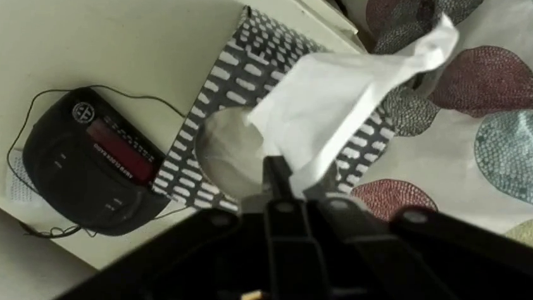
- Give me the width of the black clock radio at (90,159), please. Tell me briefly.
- Close to 13.5 centimetres.
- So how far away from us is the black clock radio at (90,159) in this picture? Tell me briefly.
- Approximately 40.5 centimetres.
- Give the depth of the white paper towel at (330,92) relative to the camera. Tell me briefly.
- 15.1 centimetres or so.
